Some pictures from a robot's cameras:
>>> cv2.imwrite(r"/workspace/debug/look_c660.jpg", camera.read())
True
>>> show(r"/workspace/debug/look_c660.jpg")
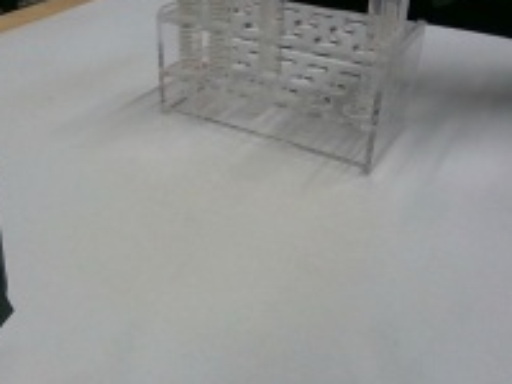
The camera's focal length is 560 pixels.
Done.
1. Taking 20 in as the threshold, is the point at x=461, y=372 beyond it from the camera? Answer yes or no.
No
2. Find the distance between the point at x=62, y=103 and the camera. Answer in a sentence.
The point at x=62, y=103 lies at roughly 15.8 in from the camera.
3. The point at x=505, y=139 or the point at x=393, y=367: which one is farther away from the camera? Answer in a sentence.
Comparing the point at x=505, y=139 with the point at x=393, y=367, the object at greater depth is the point at x=505, y=139.
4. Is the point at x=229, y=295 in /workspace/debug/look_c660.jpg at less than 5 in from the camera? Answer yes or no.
No
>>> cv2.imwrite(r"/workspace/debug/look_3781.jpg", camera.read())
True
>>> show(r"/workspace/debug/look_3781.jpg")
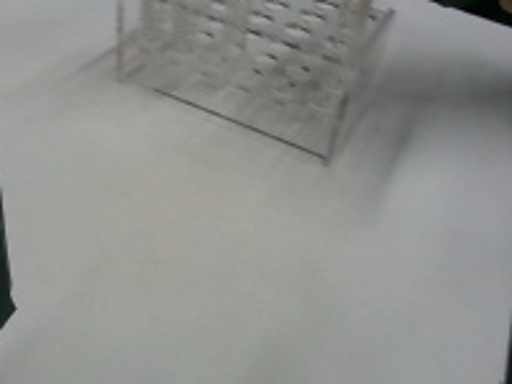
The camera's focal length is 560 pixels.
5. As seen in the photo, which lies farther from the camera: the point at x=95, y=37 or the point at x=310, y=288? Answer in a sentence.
Of the point at x=95, y=37 and the point at x=310, y=288, the one farther from the camera is the point at x=95, y=37.
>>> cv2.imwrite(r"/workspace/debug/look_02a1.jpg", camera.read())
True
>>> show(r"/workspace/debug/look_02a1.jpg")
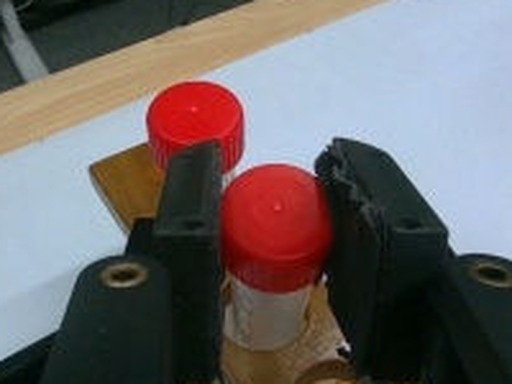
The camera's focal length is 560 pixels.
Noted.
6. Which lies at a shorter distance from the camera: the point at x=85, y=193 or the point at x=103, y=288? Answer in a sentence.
In this photo, of the point at x=85, y=193 and the point at x=103, y=288, the one closer to the camera is the point at x=103, y=288.
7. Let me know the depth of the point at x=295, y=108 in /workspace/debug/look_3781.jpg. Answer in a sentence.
From where the picture was taken, the point at x=295, y=108 in /workspace/debug/look_3781.jpg is about 14.6 in away.
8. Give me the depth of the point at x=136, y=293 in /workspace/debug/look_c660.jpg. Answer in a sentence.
The point at x=136, y=293 in /workspace/debug/look_c660.jpg sits 9.7 in from the camera.
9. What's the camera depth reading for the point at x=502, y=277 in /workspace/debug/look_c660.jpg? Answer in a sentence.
The camera is separated from the point at x=502, y=277 in /workspace/debug/look_c660.jpg by 10.5 in.
